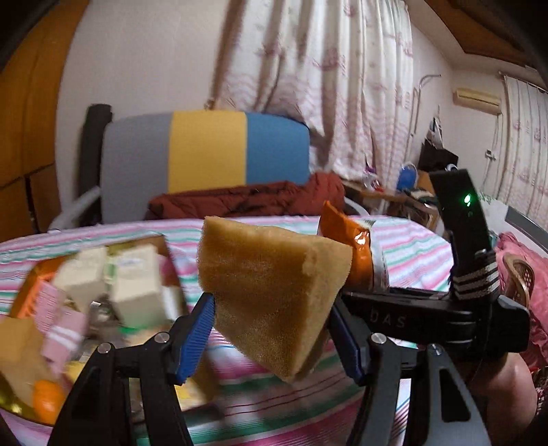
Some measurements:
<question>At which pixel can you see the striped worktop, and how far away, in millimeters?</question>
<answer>column 411, row 247, 525 mm</answer>
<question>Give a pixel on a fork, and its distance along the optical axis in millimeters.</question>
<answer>I can't answer that: there isn't a fork in the photo.</answer>
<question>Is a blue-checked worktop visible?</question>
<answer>No</answer>
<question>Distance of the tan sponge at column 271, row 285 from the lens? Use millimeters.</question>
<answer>Maybe 93 mm.</answer>
